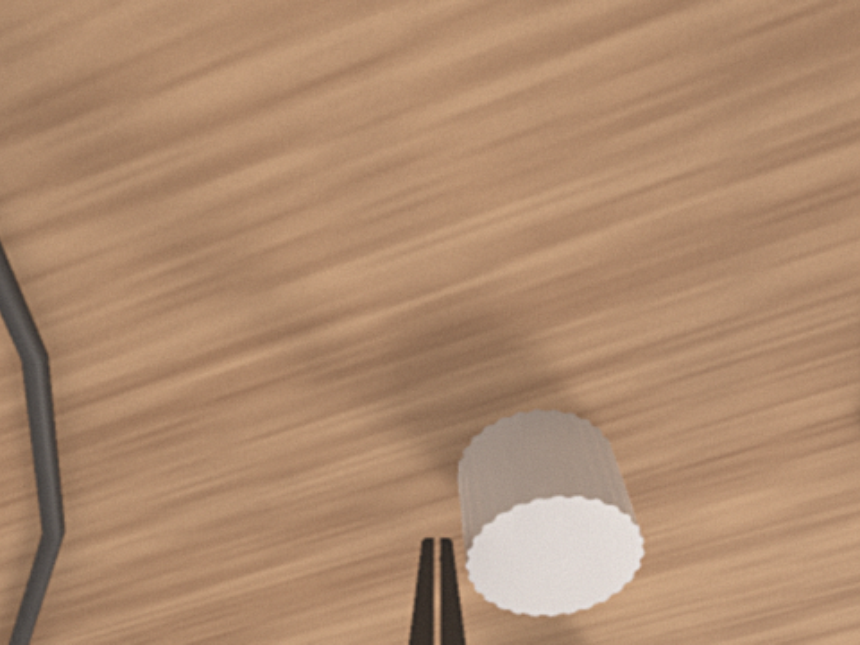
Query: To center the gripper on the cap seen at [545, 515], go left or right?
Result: right
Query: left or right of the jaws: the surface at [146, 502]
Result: left
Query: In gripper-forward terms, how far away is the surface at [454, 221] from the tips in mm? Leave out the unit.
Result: 23
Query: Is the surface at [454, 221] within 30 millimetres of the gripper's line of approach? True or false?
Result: false
